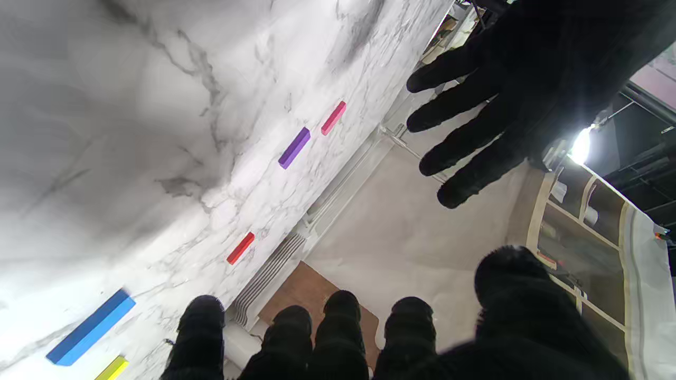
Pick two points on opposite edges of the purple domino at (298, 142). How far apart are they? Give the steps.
Real size: about 4.5 cm
Edge pixels: (281, 166), (308, 130)
Apparent size = sqrt((308 - 281)^2 + (166 - 130)^2) = 45 px
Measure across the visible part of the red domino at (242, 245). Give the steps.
Real size: about 4.4 cm
Edge pixels: (229, 262), (253, 233)
Apparent size = sqrt((253 - 229)^2 + (262 - 233)^2) = 38 px
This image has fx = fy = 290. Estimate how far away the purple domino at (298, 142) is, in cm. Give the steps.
Depth = focal length * real size / apparent size = 290 * 4.5 / 45 = 29.0 cm
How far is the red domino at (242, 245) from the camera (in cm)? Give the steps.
Depth = focal length * real size / apparent size = 290 * 4.4 / 38 = 33.6 cm
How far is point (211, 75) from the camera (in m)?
0.124
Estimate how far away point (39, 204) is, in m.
0.090
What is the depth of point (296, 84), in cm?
20.7
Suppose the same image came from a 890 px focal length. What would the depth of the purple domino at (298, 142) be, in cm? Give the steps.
Depth = focal length * real size / apparent size = 890 * 4.5 / 45 = 89.0 cm
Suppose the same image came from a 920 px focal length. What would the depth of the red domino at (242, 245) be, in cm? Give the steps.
Depth = focal length * real size / apparent size = 920 * 4.4 / 38 = 106.5 cm
